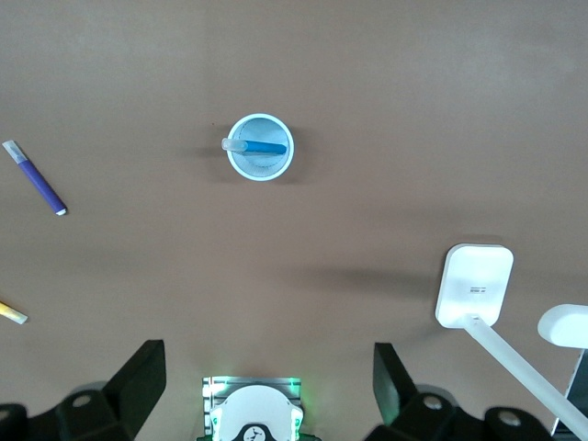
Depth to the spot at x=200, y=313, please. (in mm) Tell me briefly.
The estimated depth of the spot at x=200, y=313 from the camera is 658 millimeters.

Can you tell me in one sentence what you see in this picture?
I see a brownish tabletop with a pale blue cup holding a blue marker, a purple marker and part of a yellow one to the left, a white lamp-like object to the right, and black and white robot parts along the bottom edge.

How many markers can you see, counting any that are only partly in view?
Three markers

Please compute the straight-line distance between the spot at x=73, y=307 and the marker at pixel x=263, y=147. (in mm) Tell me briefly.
The spot at x=73, y=307 and the marker at pixel x=263, y=147 sit about 463 millimeters from each other.

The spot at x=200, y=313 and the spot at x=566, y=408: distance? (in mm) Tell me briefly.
As the crow flies, the spot at x=200, y=313 to the spot at x=566, y=408 is 563 millimeters.

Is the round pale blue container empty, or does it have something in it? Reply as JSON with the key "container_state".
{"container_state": "has something in it"}

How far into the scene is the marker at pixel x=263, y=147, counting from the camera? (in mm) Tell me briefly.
The marker at pixel x=263, y=147 sits 518 millimeters from the camera.

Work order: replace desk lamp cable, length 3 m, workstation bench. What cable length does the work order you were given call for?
3 m

